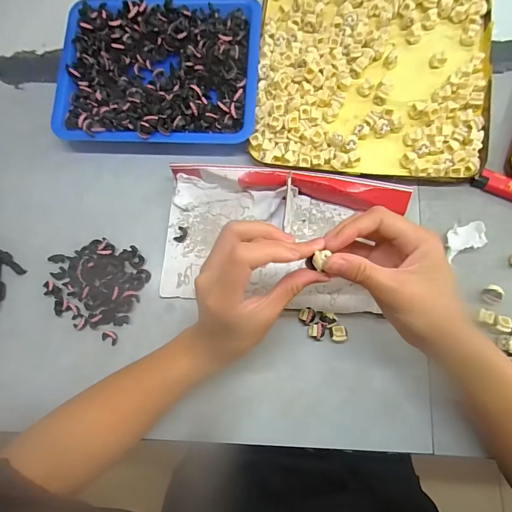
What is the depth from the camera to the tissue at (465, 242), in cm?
32.0
